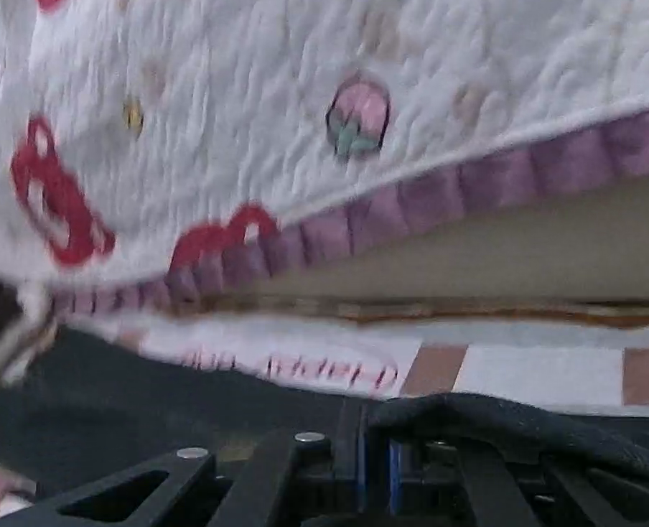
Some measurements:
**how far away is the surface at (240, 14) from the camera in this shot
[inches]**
about 17.8 in

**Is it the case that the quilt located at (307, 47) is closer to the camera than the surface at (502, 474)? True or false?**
false

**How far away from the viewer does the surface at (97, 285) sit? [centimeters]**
about 75.6 cm

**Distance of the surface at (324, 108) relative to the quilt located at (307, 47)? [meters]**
about 0.056 m

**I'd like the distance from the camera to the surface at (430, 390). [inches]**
about 16.2 in

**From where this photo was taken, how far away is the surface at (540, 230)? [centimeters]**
about 42.7 cm

